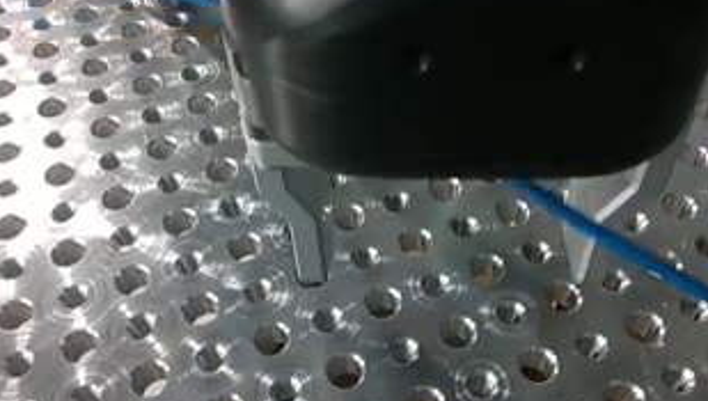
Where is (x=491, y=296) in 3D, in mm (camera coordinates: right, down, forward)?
(34, 24, 172)

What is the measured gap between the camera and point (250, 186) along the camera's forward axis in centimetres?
19.8

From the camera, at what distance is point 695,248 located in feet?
0.580

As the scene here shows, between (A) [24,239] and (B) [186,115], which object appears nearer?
(A) [24,239]

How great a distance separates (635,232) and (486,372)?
0.191 feet

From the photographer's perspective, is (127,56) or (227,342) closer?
(227,342)

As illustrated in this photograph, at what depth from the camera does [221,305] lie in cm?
17.5

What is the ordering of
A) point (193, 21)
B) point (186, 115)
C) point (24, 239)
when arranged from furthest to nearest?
point (193, 21), point (186, 115), point (24, 239)

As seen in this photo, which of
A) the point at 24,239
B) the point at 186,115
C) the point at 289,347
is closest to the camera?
the point at 289,347

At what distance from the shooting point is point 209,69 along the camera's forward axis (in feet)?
0.752

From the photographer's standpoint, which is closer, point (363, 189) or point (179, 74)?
point (363, 189)

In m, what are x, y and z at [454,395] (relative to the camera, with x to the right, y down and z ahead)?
(0.023, 0.045, 0.156)

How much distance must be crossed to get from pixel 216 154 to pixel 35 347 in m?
0.070

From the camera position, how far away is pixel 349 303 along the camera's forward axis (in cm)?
17.3

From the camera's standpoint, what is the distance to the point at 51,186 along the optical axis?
0.202 metres

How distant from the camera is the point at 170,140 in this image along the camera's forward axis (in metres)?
0.211

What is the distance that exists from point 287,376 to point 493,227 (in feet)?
0.219

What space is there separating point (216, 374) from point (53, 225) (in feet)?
0.218

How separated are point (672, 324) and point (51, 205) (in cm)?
16.6

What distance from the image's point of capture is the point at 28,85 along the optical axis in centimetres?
22.9

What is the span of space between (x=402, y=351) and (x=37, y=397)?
84mm

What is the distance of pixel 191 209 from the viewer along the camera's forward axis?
19.4 cm

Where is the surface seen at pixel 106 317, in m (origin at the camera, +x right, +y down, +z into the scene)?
(-0.061, 0.029, 0.175)
